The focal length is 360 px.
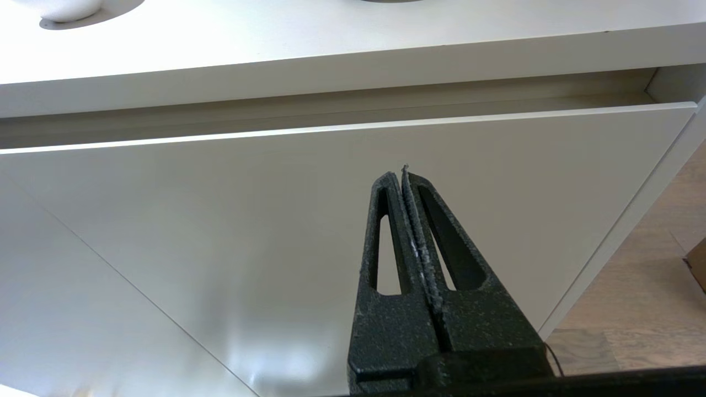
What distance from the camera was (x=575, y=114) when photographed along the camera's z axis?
0.222 meters
